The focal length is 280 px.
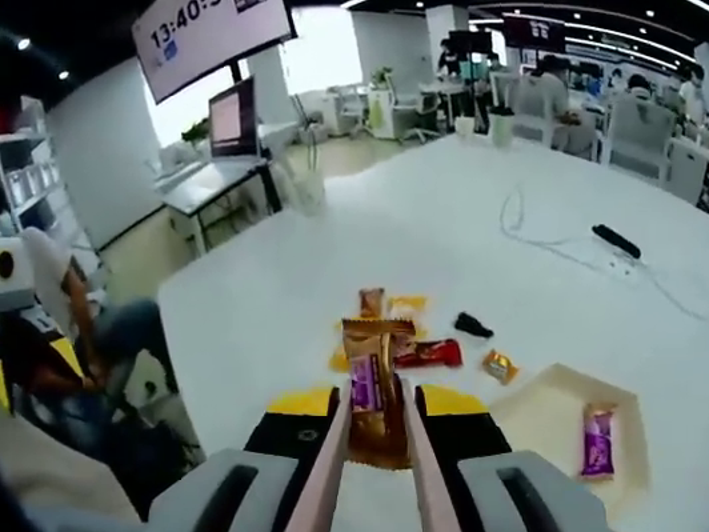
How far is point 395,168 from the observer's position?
2.547 feet

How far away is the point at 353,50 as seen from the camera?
13.680 feet

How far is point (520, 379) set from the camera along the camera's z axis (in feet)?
0.828

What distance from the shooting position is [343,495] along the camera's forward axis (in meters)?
0.202

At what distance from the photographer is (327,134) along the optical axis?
438.8cm

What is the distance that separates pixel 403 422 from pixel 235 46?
783mm

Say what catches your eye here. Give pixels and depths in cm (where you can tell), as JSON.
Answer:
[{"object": "seated person", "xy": [52, 264]}, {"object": "cable", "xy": [539, 242]}, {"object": "purple packet", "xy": [596, 423]}, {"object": "black bar", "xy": [617, 240], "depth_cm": 34.7}, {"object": "beige container", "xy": [553, 392], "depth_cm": 22.1}, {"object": "table", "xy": [347, 232], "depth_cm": 54.6}]

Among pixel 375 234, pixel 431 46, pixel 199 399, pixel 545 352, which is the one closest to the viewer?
pixel 545 352

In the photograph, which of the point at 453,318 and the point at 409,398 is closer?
the point at 409,398

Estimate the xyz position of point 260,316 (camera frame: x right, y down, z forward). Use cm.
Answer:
(-14.4, 7.7, 41.1)

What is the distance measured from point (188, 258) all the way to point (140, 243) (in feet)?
4.604

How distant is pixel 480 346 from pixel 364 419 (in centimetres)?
23.6

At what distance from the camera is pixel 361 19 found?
387.7 centimetres

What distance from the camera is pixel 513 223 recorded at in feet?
1.543

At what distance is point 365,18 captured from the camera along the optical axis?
3.896 m

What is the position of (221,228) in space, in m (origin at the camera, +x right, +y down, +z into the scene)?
(-1.300, -0.351, 2.529)

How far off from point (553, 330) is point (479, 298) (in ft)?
0.373

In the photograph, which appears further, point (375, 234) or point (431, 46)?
point (431, 46)
